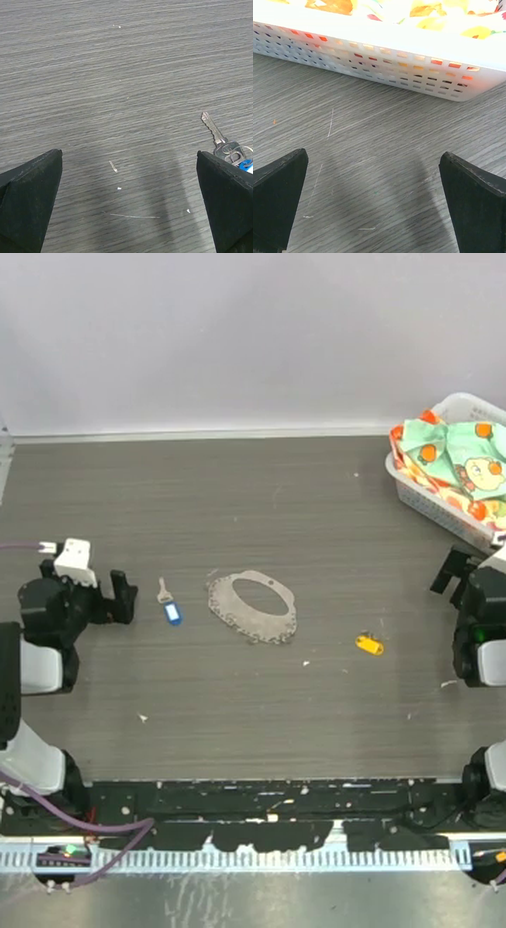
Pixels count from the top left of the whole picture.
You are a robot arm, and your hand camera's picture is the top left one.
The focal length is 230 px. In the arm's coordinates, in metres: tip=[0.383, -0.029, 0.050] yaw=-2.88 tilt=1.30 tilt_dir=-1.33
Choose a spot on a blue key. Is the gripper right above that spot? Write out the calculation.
Blue key: pixel (230, 149)
Spot straight below the gripper: (127, 168)
Offset right in the picture ≈ 0.089 m
Offset up in the picture ≈ 0.018 m
Picture right, in the arm's axes = (cos(yaw), sin(yaw)) = (cos(-2.88), sin(-2.88)) = (-0.966, -0.259)
Picture up, in the arm's axes = (-sin(yaw), cos(yaw)) = (0.259, -0.966)
Move = offset right * picture right + offset up * picture up = 0.089 * (-0.966, -0.259) + 0.018 * (0.259, -0.966) = (-0.081, -0.040) m
Target = tip + move = (0.383, -0.029) + (-0.081, -0.040) = (0.302, -0.069) m
Length of the move = sqrt((-0.081)^2 + (-0.040)^2) = 0.090 m
Lined up (within 0.02 m)? 0.090 >= 0.02, so no
